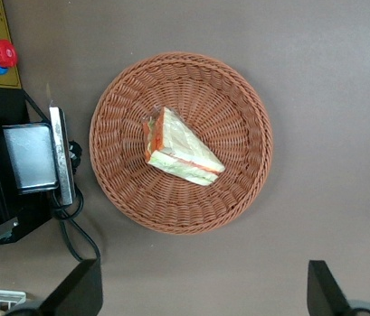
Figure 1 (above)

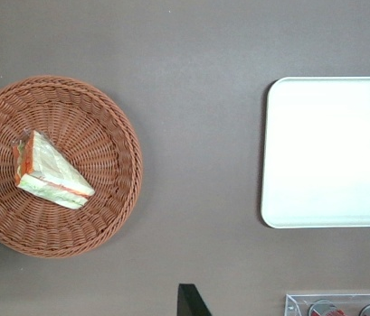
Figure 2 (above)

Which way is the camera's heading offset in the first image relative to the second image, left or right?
Left
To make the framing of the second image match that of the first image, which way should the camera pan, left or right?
Left
